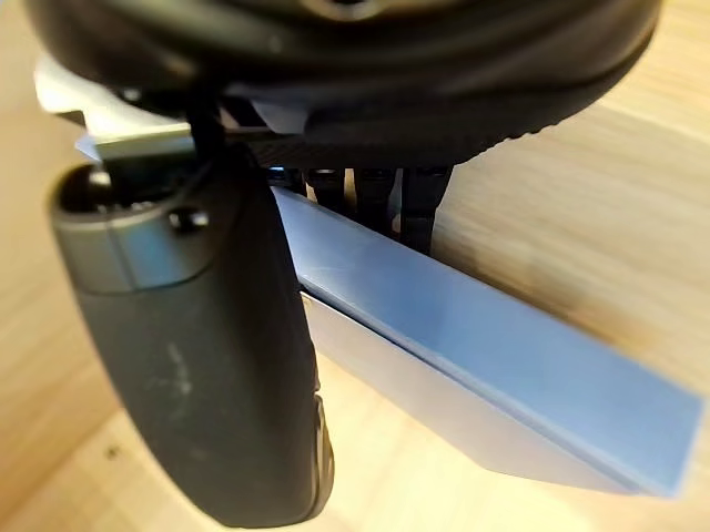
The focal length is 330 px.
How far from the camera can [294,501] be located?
0.260ft

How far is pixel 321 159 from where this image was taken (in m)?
0.082

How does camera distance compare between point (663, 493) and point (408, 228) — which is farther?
point (408, 228)

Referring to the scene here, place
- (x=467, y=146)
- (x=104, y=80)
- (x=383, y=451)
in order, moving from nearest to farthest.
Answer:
(x=104, y=80), (x=467, y=146), (x=383, y=451)

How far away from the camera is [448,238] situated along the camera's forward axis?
0.469 ft

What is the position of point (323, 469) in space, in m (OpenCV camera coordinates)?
(-0.010, 0.054, 0.090)

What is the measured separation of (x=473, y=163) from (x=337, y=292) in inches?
2.50

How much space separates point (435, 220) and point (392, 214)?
0.060ft

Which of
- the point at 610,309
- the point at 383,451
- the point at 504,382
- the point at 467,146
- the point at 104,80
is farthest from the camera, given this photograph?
the point at 383,451

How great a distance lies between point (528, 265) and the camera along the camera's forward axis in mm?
130

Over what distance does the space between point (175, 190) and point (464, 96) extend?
46mm

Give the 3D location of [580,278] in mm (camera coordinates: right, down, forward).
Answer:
(79, 3, 121)

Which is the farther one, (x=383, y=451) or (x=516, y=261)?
(x=383, y=451)

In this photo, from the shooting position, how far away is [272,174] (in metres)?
0.121

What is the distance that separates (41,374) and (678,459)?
1.324 ft

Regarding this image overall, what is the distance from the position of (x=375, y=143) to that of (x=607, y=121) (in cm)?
6.4

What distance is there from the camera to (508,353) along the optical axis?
96 mm

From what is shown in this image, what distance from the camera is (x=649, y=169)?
87mm

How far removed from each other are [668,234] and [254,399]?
4.63 inches

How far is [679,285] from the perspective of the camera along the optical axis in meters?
0.102

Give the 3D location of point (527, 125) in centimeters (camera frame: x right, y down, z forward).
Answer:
(3.2, -2.8, 6.4)

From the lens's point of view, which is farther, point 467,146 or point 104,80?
point 467,146

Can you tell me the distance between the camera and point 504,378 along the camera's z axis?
9.3cm
